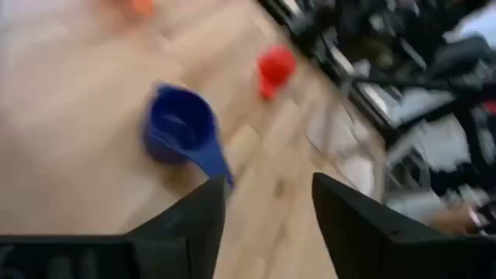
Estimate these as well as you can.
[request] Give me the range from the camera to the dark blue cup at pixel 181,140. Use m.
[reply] 0.31 meters.
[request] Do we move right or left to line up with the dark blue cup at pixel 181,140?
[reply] Left.
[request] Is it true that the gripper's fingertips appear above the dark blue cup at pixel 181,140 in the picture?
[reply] No.
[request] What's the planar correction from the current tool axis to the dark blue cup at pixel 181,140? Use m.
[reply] Left 0.10 meters and down 0.05 meters.
